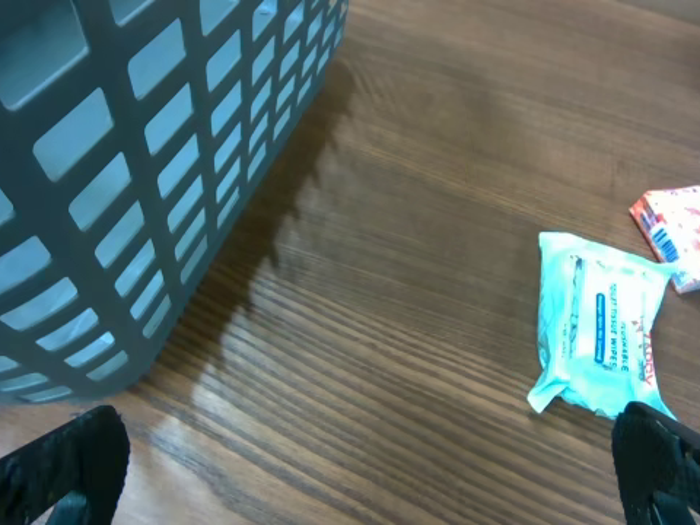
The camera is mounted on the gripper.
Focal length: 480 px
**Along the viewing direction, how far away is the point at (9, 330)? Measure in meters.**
Around 0.143 m.

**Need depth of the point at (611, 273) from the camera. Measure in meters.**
The camera is 0.278 m from the point at (611, 273).

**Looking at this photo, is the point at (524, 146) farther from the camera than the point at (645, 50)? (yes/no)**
No

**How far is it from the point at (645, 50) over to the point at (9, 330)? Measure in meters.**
approx 0.588 m

